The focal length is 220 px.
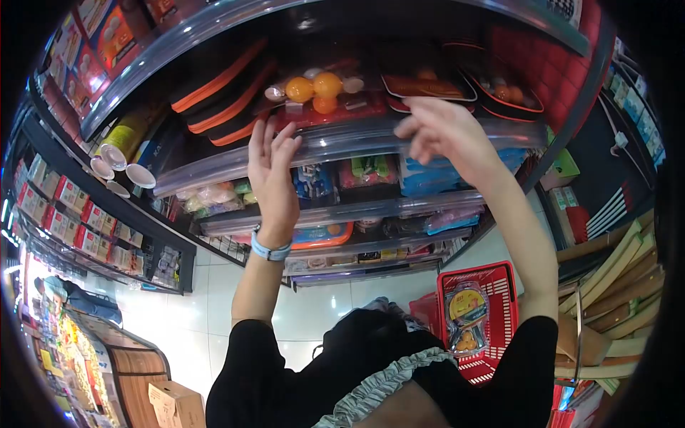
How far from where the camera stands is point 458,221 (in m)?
0.69

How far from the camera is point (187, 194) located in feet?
1.60

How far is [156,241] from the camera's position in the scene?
1.25m

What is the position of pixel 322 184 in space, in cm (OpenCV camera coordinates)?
(-3.4, -7.2, 56.7)

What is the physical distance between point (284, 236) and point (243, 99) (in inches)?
8.61

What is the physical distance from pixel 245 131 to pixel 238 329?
323mm

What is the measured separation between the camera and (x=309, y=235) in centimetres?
70.3

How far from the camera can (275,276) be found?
31.5 cm

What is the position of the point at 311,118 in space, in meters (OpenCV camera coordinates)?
(-0.041, -0.155, 0.337)

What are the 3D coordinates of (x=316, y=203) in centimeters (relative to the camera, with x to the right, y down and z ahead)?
(-4.7, -2.2, 53.9)

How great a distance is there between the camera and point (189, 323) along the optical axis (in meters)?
1.39

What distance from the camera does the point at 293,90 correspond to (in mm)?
275

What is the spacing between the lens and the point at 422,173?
0.44 m

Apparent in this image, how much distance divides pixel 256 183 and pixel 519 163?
0.57 metres

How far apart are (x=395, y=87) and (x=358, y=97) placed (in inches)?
2.50

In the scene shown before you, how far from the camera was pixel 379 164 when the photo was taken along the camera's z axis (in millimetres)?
506
